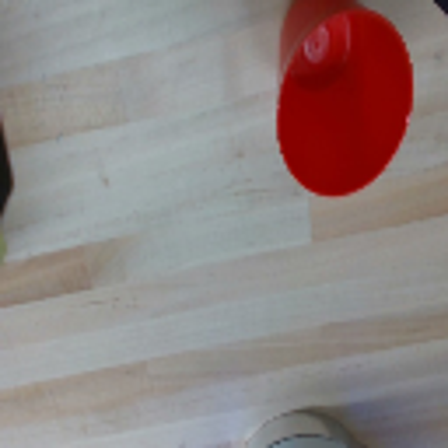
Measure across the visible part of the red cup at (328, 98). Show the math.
Physical size ≈ 8.6 cm
Endpoints: (281, 98), (411, 98)
Apparent size = 411 − 281 = 130 px
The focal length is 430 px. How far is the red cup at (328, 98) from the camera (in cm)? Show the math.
Depth = focal length × physical size ÷ apparent size = 430 × 8.6 ÷ 130 = 28.4 cm
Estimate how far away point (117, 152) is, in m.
0.340
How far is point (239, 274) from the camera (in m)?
0.387
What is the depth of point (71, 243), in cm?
37.1
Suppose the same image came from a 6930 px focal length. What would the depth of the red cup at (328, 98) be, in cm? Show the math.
Depth = focal length × physical size ÷ apparent size = 6930 × 8.6 ÷ 130 = 458.4 cm
